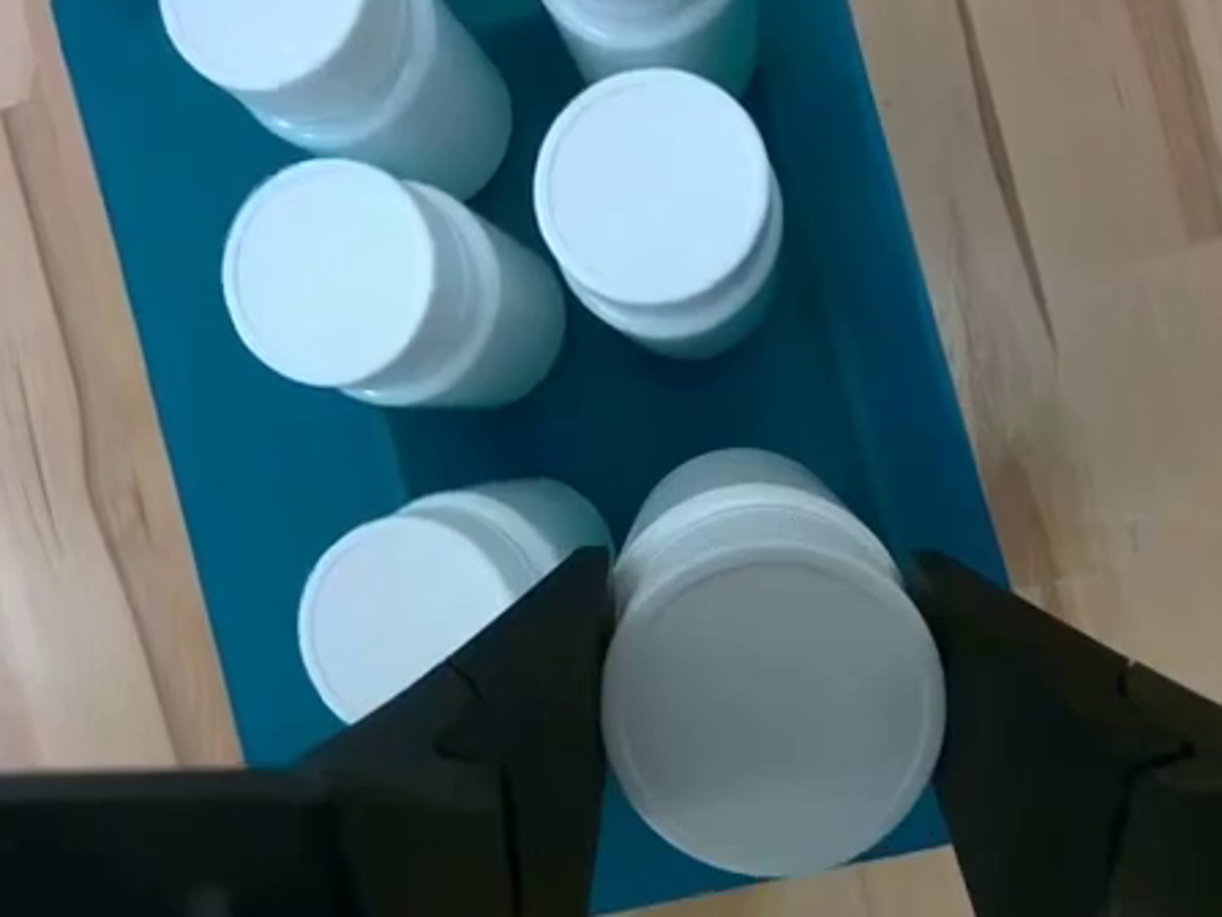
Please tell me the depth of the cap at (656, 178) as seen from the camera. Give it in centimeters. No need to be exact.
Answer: approximately 13 cm
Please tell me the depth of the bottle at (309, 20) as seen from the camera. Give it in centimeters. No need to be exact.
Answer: approximately 14 cm
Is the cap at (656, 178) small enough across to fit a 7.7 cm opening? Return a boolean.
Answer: true
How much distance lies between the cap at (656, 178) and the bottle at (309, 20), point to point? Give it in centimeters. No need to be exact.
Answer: approximately 6 cm
